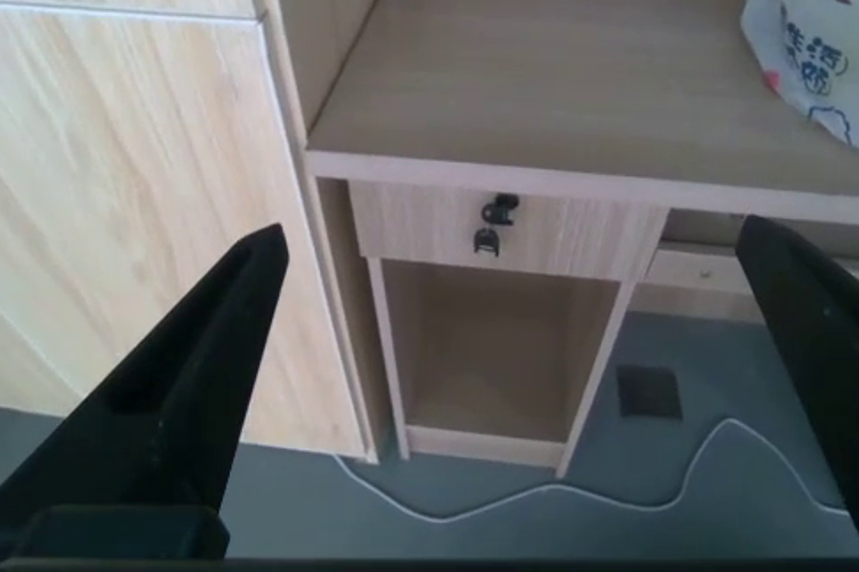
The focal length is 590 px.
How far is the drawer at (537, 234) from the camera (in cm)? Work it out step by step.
Physical span ≈ 27.4 cm
Opposite edges: (356, 220), (652, 244)
Span in the image = √((652 − 356)² + (244 − 220)²) = 297 px
Depth = focal length × physical span / span in the image = 590 × 27.4 / 297 = 54.4 cm
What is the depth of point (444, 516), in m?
0.950
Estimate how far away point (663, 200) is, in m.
0.483
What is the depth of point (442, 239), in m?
0.558
